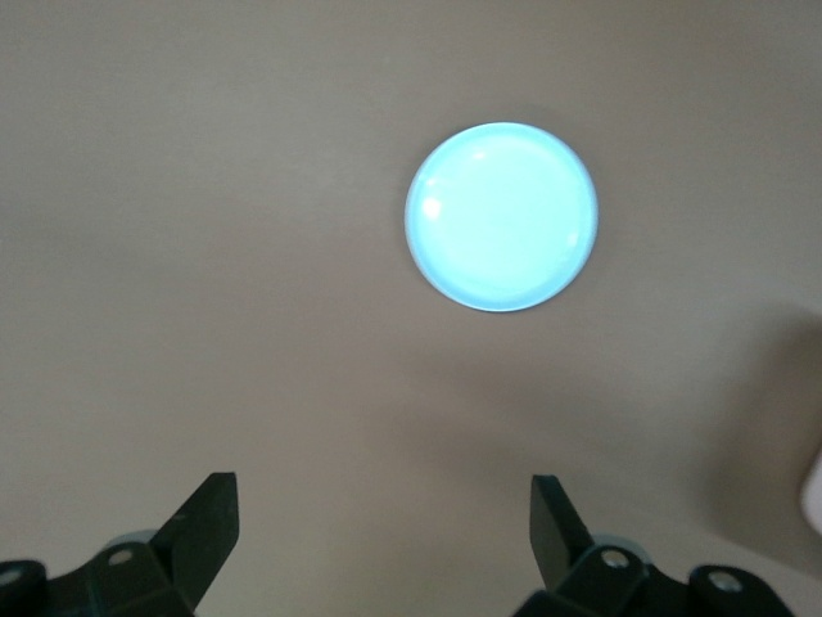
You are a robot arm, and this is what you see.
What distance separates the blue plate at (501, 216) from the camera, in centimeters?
50.5 centimeters.

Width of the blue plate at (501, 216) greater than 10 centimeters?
Yes.

